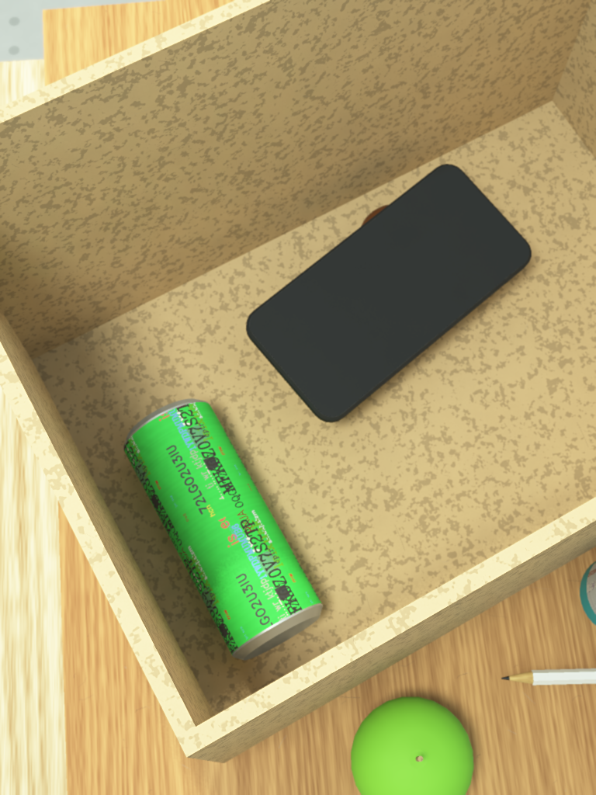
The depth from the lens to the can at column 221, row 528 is 55.4 centimetres.
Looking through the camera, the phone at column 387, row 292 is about 60.4 centimetres away.
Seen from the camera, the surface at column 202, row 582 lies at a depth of 55.8 centimetres.
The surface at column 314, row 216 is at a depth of 66.8 centimetres.
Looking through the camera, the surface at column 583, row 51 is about 64.0 centimetres away.
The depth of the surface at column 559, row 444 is 62.5 centimetres.
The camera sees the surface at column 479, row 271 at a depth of 61.1 centimetres.
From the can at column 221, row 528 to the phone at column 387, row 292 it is 16.1 centimetres.
